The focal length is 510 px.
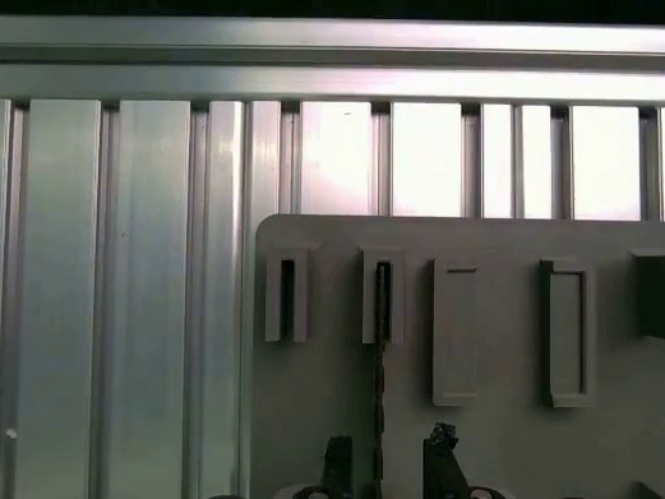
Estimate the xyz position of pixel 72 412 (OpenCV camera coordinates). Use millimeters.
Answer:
(-110, 69, 218)

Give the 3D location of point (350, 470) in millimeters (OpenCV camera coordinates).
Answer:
(5, 55, 126)

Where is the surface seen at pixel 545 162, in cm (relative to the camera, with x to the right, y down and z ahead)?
(9.3, -3.8, 21.7)

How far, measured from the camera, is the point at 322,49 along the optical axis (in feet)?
0.719

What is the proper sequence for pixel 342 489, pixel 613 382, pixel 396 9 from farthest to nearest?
1. pixel 396 9
2. pixel 613 382
3. pixel 342 489

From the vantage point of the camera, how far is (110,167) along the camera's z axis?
0.222 meters

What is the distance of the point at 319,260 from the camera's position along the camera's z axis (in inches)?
8.33

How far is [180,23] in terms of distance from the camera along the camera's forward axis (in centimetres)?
22.2

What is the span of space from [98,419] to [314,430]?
9.2cm

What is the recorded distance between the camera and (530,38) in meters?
0.217

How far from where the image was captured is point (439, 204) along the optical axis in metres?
0.216

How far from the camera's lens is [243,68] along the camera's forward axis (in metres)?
0.222

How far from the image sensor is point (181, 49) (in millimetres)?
221

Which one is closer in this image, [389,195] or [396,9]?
[389,195]

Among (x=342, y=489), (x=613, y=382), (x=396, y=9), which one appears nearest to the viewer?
(x=342, y=489)

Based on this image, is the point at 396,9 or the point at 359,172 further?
the point at 396,9

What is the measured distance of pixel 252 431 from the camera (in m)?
0.212

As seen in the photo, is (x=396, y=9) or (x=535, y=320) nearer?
(x=535, y=320)

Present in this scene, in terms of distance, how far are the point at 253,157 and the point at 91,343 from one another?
0.105 metres

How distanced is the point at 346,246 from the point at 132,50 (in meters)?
0.127

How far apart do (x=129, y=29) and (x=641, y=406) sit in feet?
0.895

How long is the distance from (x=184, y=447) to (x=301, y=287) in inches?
3.55

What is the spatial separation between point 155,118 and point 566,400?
0.680ft
